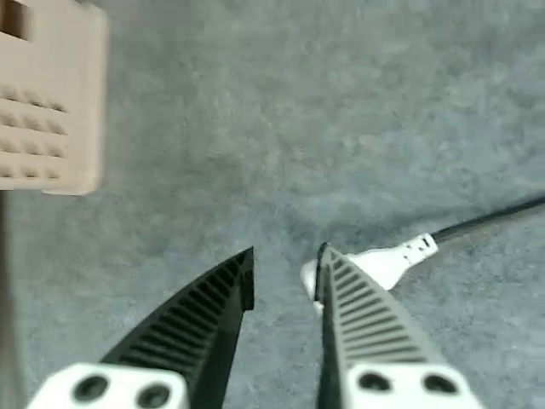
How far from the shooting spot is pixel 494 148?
17.8 centimetres

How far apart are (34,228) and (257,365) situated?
0.731 ft

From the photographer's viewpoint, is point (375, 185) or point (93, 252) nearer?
point (375, 185)

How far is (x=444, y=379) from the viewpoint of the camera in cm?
7.5

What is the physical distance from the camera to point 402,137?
19.6 cm

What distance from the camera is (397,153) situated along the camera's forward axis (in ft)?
0.646

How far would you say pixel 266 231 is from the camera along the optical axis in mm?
228

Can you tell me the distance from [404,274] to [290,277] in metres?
0.063

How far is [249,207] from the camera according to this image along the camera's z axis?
233mm

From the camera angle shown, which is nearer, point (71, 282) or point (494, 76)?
point (494, 76)

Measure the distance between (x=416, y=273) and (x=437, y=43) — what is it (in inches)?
4.49

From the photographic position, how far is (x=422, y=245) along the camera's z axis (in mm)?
185

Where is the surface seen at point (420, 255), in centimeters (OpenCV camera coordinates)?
(7.0, 2.4, 18.3)

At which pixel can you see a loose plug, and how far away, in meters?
(387, 260), 0.179 meters

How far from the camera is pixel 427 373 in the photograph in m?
0.076

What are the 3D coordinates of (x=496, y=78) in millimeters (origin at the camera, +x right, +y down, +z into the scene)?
(103, -58, 179)

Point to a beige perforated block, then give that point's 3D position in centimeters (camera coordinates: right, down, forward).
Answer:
(51, 95), at (-14.5, -7.2, 25.3)

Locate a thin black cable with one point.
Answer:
(494, 217)

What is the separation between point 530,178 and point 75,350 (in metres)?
0.321

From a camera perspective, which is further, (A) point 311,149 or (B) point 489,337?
(A) point 311,149
